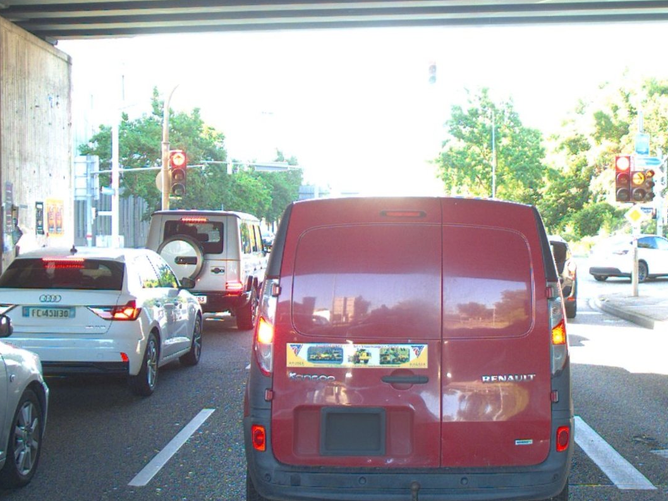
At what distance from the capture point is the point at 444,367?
5035 mm

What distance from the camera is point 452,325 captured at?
5.02 metres

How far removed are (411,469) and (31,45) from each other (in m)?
15.1

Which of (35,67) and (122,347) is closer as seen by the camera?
(122,347)

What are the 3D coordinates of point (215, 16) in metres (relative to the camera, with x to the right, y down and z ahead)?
(-2.11, -4.03, 18.58)

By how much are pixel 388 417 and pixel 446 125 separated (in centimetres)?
7192

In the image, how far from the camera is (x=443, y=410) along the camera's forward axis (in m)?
4.99

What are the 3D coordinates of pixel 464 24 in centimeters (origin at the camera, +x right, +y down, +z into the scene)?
(238, -394, 1855)

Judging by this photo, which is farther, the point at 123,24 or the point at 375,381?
the point at 123,24

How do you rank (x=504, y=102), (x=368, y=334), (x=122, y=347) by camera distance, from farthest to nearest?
(x=504, y=102)
(x=122, y=347)
(x=368, y=334)

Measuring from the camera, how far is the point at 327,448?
5.05m

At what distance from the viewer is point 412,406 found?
16.5 ft

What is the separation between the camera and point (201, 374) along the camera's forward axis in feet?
39.1

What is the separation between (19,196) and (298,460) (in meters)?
13.8

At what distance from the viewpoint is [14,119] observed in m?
17.4

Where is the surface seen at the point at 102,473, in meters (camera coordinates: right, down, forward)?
(-1.56, 1.44, 7.05)

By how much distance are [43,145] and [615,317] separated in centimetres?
1161

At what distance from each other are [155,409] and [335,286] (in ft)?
16.2

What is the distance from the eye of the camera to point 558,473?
16.5 feet

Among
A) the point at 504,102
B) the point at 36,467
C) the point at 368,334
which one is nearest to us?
the point at 368,334

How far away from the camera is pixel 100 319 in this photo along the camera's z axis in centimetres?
992

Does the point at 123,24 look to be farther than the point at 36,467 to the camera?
Yes

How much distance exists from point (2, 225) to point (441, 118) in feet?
198
